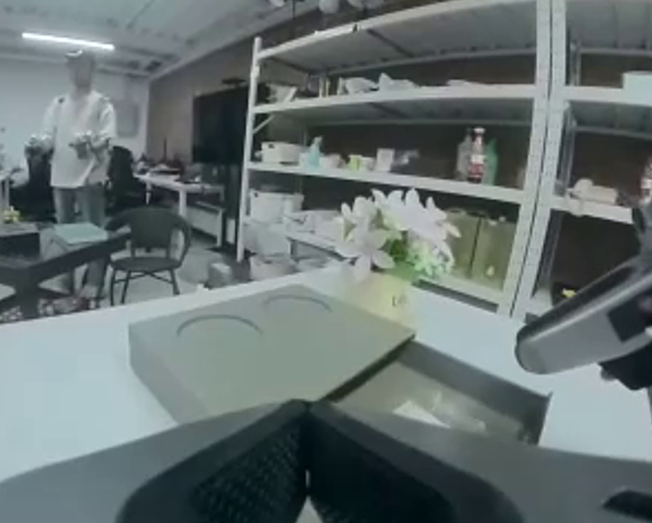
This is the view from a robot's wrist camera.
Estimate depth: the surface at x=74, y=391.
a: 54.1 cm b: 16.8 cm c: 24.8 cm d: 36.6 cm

c

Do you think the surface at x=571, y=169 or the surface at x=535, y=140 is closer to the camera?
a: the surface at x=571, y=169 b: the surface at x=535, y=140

b

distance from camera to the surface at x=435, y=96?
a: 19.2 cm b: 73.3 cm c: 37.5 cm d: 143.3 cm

d

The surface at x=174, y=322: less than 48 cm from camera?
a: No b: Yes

b

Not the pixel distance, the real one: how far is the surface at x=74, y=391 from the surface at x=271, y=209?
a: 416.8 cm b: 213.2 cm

b

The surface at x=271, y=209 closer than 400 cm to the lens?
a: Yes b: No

a

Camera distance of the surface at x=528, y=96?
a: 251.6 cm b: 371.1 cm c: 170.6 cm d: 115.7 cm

d

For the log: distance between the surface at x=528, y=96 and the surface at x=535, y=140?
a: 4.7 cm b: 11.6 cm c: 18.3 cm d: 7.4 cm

c

